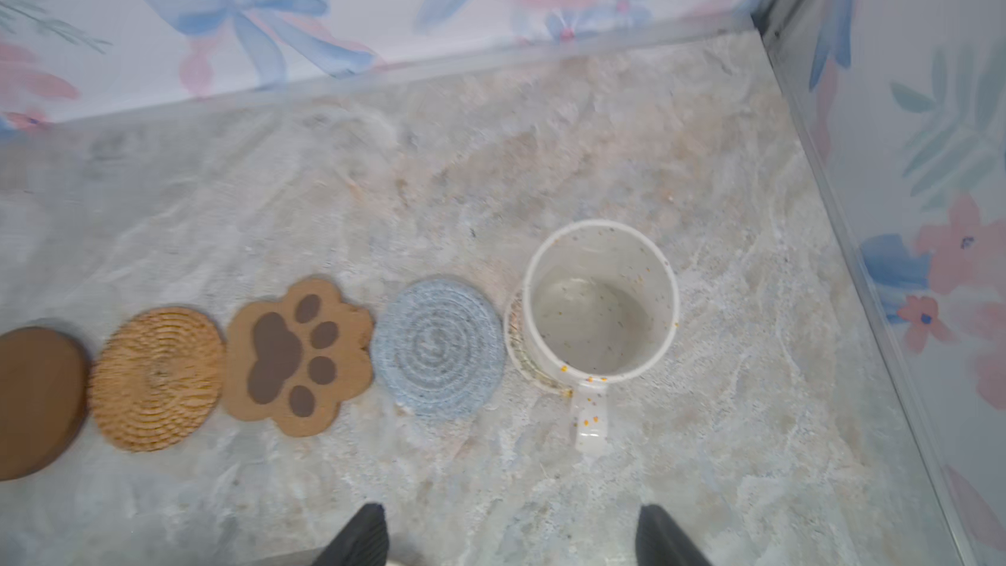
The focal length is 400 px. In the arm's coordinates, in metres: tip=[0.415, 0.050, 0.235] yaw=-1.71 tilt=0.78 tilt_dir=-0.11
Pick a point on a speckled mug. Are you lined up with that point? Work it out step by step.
Speckled mug: at (597, 291)
Going straight down, the gripper lands at: (514, 465)
Offset right in the image ≈ 0.066 m
Offset up in the image ≈ 0.121 m
Image right, in the arm's axes = (cos(yaw), sin(yaw)) = (cos(-1.71), sin(-1.71)) = (-0.139, -0.990)
Image up, in the arm's axes = (-sin(yaw), cos(yaw)) = (0.990, -0.139)
Move = offset right * image right + offset up * image up = 0.066 * (-0.139, -0.990) + 0.121 * (0.990, -0.139) = (0.111, -0.082) m
Target = tip + move = (0.415, 0.050) + (0.111, -0.082) = (0.526, -0.032) m
Length of the move = sqrt(0.111^2 + (-0.082)^2) = 0.138 m
Lined up (within 0.02 m)? 0.138 >= 0.02, so no
